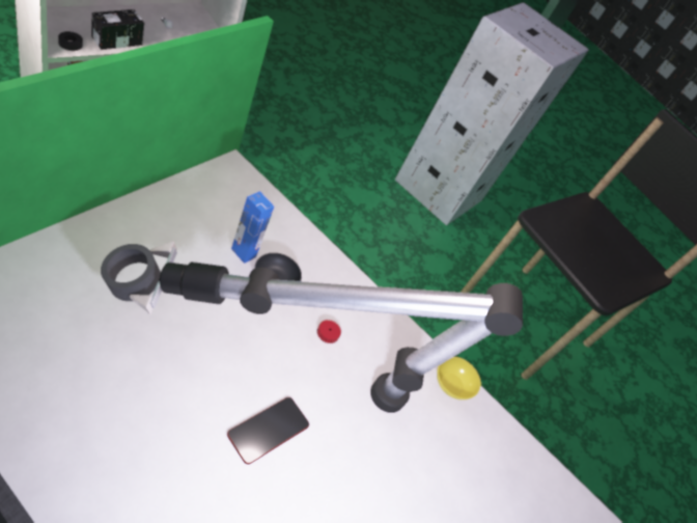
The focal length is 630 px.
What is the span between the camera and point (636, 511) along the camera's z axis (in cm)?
211.7

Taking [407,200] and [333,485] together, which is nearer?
[333,485]

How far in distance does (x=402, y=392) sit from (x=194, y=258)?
0.529m

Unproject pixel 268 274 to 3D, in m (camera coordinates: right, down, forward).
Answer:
(-0.147, 0.024, 1.138)

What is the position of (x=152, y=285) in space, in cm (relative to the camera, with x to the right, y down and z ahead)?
(-36.9, 4.6, 116.8)

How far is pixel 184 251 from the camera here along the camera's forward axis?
1363 mm

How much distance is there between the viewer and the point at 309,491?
112.8 centimetres

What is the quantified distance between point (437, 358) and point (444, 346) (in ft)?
0.114

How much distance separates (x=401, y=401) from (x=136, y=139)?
0.770 metres

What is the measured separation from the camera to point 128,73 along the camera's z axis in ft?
3.762

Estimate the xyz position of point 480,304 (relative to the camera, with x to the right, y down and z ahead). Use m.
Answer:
(0.216, 0.070, 1.039)

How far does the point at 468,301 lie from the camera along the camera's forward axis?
1.044 meters

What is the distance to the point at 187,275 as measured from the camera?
1127 mm

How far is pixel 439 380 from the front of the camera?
1.336 m

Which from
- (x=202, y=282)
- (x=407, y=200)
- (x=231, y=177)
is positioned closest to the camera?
(x=202, y=282)

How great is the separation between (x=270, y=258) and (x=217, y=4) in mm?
1053

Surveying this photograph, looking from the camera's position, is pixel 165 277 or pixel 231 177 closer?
pixel 165 277

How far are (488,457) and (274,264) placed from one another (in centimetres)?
61.1

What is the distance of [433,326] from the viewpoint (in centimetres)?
232.1

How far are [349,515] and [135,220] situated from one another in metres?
0.762

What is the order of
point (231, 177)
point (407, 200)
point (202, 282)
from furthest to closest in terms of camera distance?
point (407, 200), point (231, 177), point (202, 282)

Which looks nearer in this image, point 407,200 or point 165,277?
point 165,277

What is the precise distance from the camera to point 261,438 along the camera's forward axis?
1.150m
